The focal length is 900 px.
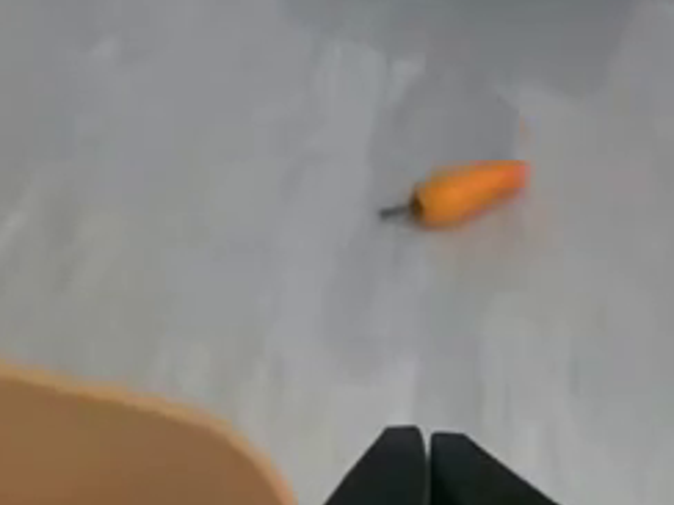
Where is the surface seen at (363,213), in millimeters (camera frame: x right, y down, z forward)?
(9, -13, 311)

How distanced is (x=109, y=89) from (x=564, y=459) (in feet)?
0.665

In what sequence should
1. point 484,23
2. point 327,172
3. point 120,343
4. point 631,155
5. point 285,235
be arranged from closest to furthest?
point 120,343, point 285,235, point 327,172, point 631,155, point 484,23

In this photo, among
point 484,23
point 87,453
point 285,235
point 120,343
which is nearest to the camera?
point 87,453

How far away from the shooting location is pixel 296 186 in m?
0.314

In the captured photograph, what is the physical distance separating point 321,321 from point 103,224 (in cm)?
7.6

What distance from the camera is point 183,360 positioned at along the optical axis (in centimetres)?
25.7

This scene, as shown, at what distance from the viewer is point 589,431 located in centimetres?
26.7

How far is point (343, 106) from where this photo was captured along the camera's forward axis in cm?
34.8

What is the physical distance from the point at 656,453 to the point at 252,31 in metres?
0.223

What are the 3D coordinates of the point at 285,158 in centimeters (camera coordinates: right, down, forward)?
(-1.8, -3.3, 32.1)

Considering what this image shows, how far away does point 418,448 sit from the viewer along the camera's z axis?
0.098 metres

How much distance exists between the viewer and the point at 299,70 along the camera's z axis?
1.173 ft

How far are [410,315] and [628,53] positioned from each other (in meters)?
0.202

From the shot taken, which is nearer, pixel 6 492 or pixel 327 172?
pixel 6 492

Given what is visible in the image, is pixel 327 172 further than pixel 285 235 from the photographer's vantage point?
Yes

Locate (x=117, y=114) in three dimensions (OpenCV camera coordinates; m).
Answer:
(-0.077, -0.048, 0.320)

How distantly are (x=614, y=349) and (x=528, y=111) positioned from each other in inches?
4.65

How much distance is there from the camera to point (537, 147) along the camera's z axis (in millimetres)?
354

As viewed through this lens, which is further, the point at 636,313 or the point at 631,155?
the point at 631,155

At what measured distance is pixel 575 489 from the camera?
25.2 centimetres

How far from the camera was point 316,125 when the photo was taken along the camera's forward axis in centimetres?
33.7

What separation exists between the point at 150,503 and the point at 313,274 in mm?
132
